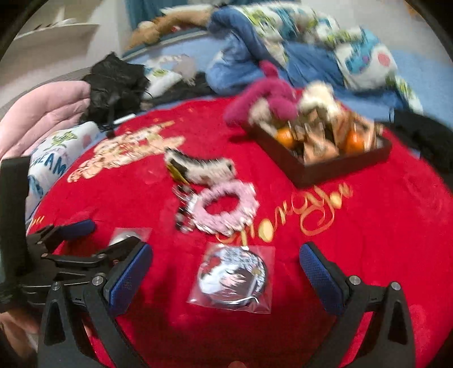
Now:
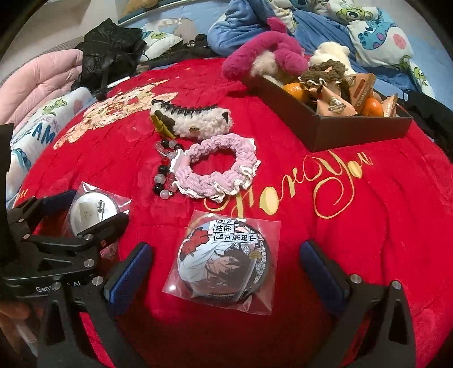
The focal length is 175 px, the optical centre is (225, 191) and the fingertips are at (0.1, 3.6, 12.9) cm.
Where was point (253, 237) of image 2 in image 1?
[254, 259]
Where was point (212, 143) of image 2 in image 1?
[221, 189]
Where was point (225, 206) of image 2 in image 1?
[233, 238]
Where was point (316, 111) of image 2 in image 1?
[303, 155]
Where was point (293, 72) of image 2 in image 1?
[284, 118]
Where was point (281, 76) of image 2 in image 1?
[274, 122]
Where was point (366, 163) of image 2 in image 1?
[345, 196]
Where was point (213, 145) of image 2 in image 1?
[222, 192]
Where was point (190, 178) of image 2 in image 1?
[205, 217]
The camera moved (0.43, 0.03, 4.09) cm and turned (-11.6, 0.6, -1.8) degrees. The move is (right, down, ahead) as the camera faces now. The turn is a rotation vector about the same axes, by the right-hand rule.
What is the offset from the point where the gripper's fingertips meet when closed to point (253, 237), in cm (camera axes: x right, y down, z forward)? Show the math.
Match in image 1: (254, 259)
Lens distortion: too large to triangulate
Estimated depth: about 10.4 cm
Right of the camera = (x - centre x) * depth / focal length = (253 - 225) * 10.4 / 175 = 1.7 cm
Down from the camera = (y - centre y) * depth / focal length = (237 - 191) * 10.4 / 175 = 2.7 cm
Offset = (right, down, depth) - fingertips = (1.7, 2.7, 10.4) - (0.1, 3.6, 12.9) = (1.6, -0.9, -2.5) cm
Between the fingers? maybe
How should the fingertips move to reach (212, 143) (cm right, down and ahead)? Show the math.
Match in image 1: (221, 189)
Lens distortion: too large to triangulate
Estimated depth: about 14.7 cm
Right of the camera: about -1.1 cm
Down from the camera: about -4.2 cm
Offset = (right, down, depth) - fingertips = (-1.1, -4.2, 14.7) - (0.1, 3.6, 12.9) = (-1.2, -7.8, 1.8) cm
Between the fingers? no
